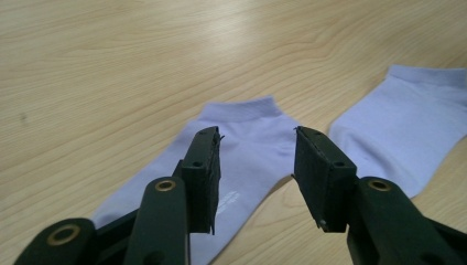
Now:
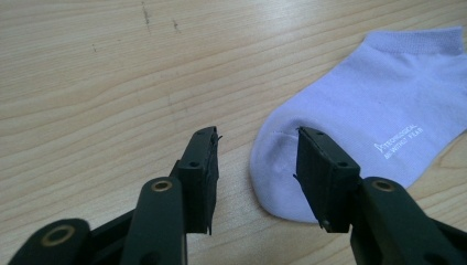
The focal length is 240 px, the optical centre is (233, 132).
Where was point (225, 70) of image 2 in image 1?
[67, 161]
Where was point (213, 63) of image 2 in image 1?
[56, 156]
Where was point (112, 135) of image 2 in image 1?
out of view
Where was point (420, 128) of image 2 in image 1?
[238, 193]
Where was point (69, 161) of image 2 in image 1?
out of view
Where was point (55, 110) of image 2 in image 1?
out of view
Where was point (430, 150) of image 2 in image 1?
[242, 214]
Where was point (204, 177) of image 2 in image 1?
on the gripper
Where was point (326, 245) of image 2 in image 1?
out of view
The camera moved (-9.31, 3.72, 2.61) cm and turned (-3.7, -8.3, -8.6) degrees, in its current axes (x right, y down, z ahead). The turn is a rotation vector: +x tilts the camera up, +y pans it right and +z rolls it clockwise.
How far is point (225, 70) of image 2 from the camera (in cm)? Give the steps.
Match in image 1: (67, 161)
Lens distortion: small
Corrected for the turn = (67, 161) rotated by (3.7, 8.3, 8.6) degrees = (113, 123)
Disparity in x = 113 − 225 = -112 px
Pixels from centre = 113 − 233 = -120 px
Depth = (focal length × move right − pixels from centre × move ahead) / disparity = (240 × (-9.31) − (-120) × 2.61) / (-112) = (-2234.4 − (-313.2)) / (-112) = -1921.2 / (-112) = 17.2 cm
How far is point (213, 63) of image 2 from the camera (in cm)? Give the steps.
Match in image 1: (56, 156)
Lens distortion: small
Corrected for the turn = (56, 156) rotated by (3.7, 8.3, 8.6) degrees = (105, 117)
Disparity in x = 105 − 213 = -108 px
Pixels from centre = 105 − 233 = -128 px
Depth = (focal length × move right − pixels from centre × move ahead) / disparity = (240 × (-9.31) − (-128) × 2.61) / (-108) = (-2234.4 − (-334.08)) / (-108) = -1900.32 / (-108) = 17.6 cm
